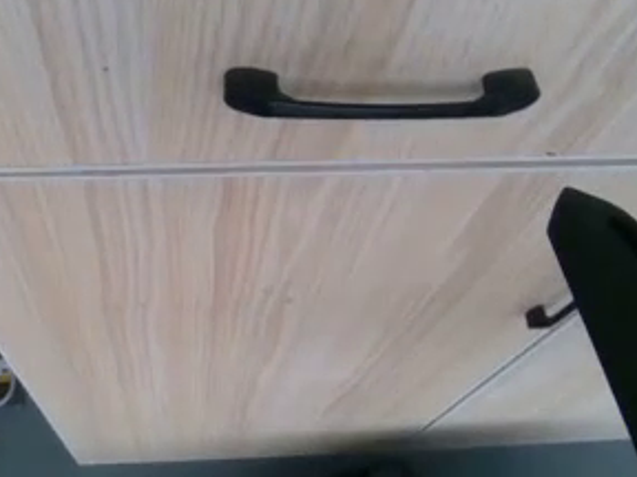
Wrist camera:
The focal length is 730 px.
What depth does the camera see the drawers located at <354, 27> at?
26.6 centimetres

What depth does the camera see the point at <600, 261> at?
12.1 centimetres

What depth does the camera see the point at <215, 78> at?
27.9 centimetres

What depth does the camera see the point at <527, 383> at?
74.0 centimetres

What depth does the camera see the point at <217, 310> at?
48.7 centimetres

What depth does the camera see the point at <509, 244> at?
44.7 centimetres

